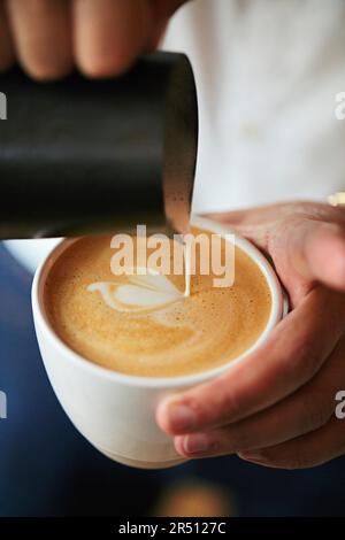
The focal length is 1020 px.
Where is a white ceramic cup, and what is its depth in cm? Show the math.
Location: (122, 393)
Edge pixels: (71, 418), (274, 274)
Apparent size = √((274 - 71)² + (418 - 274)²) = 249 px
Real size ≈ 9.7 cm
Depth = focal length × real size / apparent size = 1020 × 9.7 / 249 = 39.7 cm
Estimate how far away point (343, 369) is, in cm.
42.8
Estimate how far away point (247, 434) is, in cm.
40.5
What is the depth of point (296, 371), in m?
0.398
